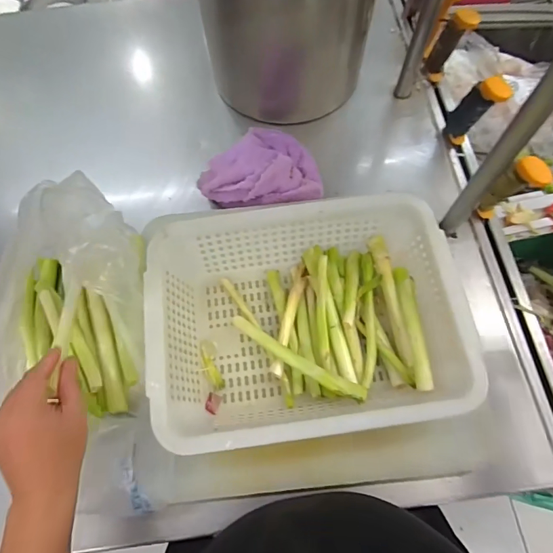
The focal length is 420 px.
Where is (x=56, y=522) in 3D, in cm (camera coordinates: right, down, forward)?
(-17.8, 19.9, 34.2)

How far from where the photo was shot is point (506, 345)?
0.533 metres

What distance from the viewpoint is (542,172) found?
472mm

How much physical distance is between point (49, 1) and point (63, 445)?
0.965 m

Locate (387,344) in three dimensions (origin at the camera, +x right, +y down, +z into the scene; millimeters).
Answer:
(126, 77, 482)

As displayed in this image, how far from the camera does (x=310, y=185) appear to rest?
22.95 inches

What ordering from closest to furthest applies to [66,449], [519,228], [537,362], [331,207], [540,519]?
[66,449], [331,207], [537,362], [519,228], [540,519]

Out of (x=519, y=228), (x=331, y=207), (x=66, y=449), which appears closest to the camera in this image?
(x=66, y=449)

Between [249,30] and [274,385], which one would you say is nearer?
[274,385]

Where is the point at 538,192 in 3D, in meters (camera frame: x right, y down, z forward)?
(0.515, -0.165, 0.829)

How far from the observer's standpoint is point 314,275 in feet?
1.614

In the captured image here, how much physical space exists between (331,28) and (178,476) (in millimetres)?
578

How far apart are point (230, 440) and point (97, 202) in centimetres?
28.1

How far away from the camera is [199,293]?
0.521 m

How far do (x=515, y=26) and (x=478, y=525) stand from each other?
1.316 m

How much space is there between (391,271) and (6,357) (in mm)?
411

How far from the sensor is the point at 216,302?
521mm

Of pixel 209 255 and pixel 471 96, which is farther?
pixel 471 96

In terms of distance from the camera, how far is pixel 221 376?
19.17 inches

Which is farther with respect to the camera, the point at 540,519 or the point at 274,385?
the point at 540,519

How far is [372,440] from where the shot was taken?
464mm

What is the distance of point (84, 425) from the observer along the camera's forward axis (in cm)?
37.6

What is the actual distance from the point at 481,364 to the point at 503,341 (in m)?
0.165
